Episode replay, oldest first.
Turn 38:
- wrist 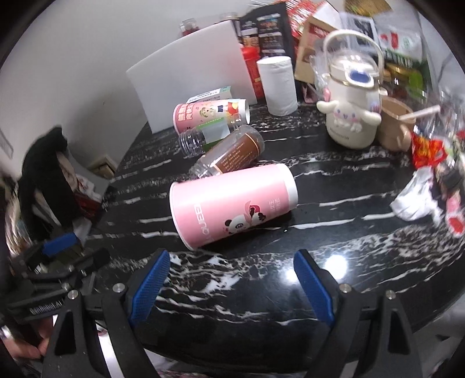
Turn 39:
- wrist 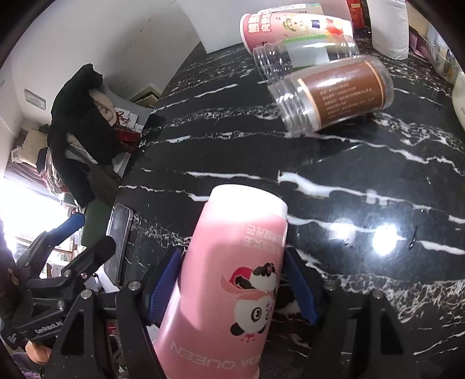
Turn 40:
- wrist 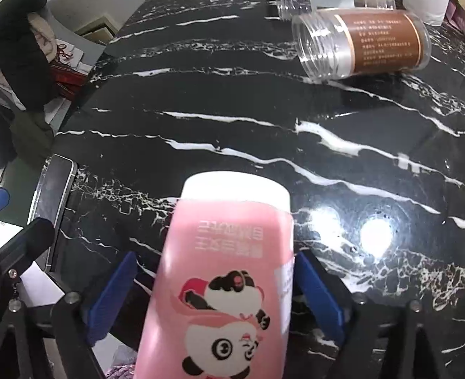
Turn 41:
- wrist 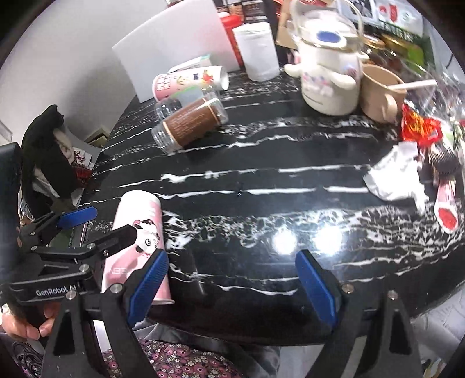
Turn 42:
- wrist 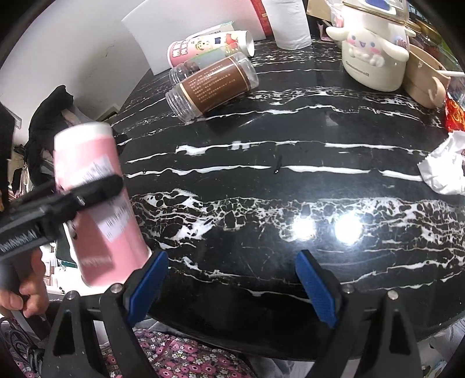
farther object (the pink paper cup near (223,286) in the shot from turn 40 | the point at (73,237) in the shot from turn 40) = point at (73,237) in the shot from turn 40
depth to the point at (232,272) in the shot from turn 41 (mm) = 186
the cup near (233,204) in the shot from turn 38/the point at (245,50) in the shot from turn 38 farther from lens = point at (245,50) in the shot from turn 38
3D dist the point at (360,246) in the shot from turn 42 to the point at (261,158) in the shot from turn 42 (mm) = 128
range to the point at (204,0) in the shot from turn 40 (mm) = 247
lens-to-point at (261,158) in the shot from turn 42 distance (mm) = 179
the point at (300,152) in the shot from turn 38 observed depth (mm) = 285
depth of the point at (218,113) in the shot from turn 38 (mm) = 341
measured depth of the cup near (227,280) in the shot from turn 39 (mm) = 82
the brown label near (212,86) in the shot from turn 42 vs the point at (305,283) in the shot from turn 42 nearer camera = point at (305,283) in the shot from turn 42
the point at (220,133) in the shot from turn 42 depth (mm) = 212
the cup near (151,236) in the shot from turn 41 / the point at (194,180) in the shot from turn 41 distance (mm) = 107
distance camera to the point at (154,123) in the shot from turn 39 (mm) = 327
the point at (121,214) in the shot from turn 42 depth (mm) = 120
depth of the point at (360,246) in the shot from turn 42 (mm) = 116
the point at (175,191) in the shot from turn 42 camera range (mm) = 207
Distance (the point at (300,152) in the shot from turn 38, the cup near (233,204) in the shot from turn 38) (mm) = 179
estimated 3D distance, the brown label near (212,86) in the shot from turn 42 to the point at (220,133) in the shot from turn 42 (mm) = 65
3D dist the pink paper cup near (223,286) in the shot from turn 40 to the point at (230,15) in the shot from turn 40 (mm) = 292
